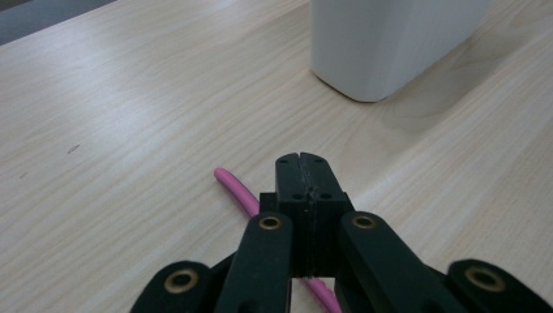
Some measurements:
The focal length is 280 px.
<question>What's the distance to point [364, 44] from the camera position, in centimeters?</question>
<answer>Point [364, 44] sits about 16.6cm away.</answer>
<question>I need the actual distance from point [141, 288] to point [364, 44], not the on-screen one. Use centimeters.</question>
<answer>17.9cm or so.</answer>
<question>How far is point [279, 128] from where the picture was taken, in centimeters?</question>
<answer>Roughly 19.5cm from the viewpoint.</answer>
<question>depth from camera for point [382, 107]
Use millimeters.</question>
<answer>200mm from the camera.</answer>
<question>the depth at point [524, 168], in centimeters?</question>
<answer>It's roughly 16.4cm from the lens.</answer>
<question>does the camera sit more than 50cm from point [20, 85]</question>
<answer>no</answer>
